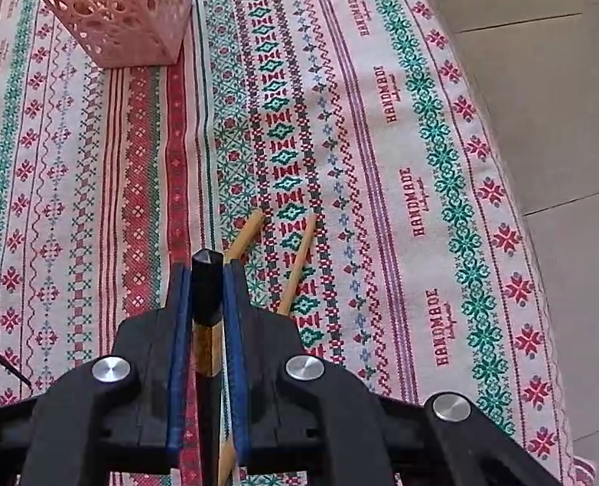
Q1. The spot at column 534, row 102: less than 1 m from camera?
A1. yes

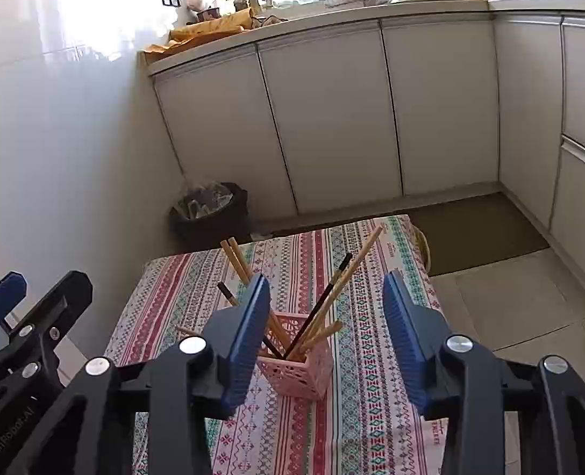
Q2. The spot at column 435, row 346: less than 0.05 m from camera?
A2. no

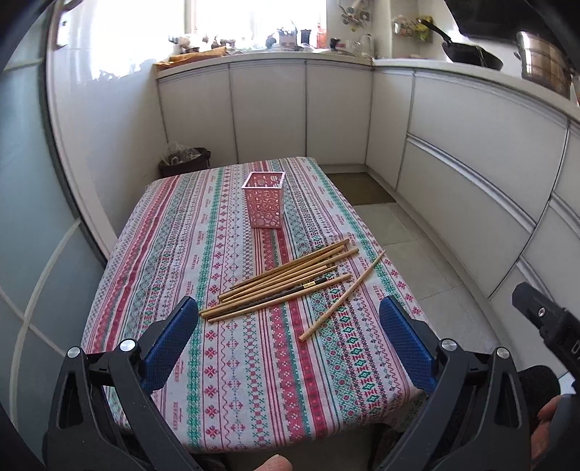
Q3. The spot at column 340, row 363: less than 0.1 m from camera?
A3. no

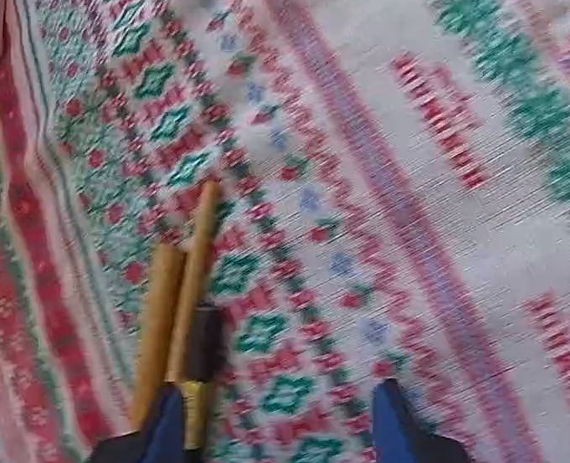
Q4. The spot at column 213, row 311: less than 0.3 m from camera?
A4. yes

